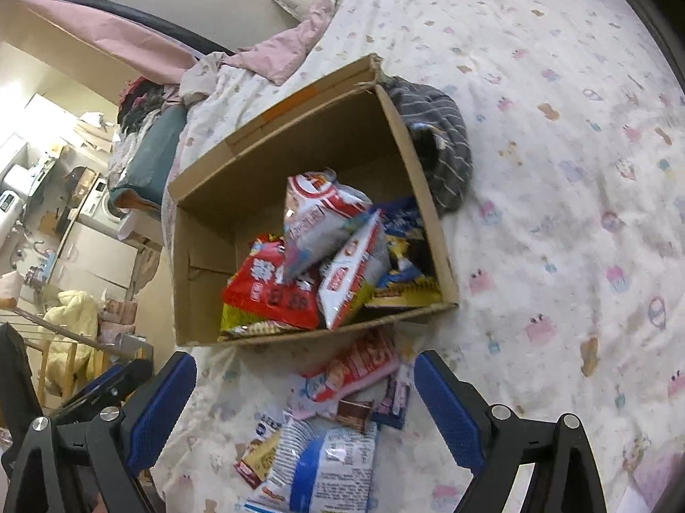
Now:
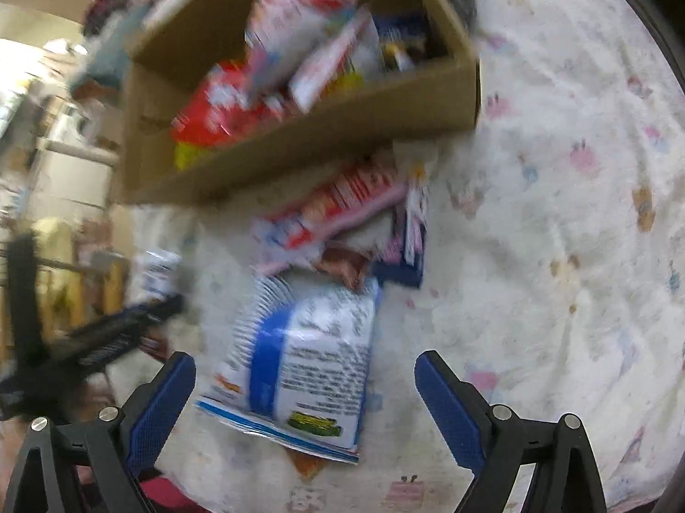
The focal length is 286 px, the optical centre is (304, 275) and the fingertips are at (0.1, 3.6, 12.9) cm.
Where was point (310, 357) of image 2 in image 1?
[334, 478]
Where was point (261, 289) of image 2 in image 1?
[294, 430]
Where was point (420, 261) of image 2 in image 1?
[403, 412]
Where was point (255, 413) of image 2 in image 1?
[292, 512]
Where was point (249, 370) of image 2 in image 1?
[290, 487]
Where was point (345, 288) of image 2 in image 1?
[355, 432]
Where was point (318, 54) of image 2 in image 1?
[339, 261]
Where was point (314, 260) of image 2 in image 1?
[333, 414]
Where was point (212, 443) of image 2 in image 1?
out of view
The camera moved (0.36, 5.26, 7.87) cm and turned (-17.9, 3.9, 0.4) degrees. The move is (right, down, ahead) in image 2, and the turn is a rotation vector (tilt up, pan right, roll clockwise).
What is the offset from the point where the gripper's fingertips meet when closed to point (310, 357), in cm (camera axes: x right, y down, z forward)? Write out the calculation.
Match in image 1: (334, 478)
Lens distortion: too large to triangulate
Estimated depth ≈ 14.2 cm
Right of the camera = (x - centre x) · depth / focal length = (310 - 304) · 14.2 / 286 = 0.3 cm
Down from the camera = (y - centre y) · depth / focal length = (357 - 275) · 14.2 / 286 = 4.1 cm
From the fingertips = (right, down, depth) - fingertips = (0.3, 4.1, 14.2) - (0.1, 3.6, 12.9) = (0.2, 0.5, 1.3) cm
Would closing now pinch that exact spot? maybe
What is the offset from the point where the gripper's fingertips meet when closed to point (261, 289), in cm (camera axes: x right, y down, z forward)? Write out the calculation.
Match in image 1: (294, 430)
Lens distortion: too large to triangulate
Estimated depth ≈ 17.3 cm
Right of the camera = (x - centre x) · depth / focal length = (261 - 304) · 17.3 / 286 = -2.6 cm
Down from the camera = (y - centre y) · depth / focal length = (289 - 275) · 17.3 / 286 = 0.8 cm
From the fingertips = (right, down, depth) - fingertips = (-2.6, 0.8, 17.3) - (0.1, 3.6, 12.9) = (-2.7, -2.8, 4.4) cm
Would closing now pinch that exact spot? no
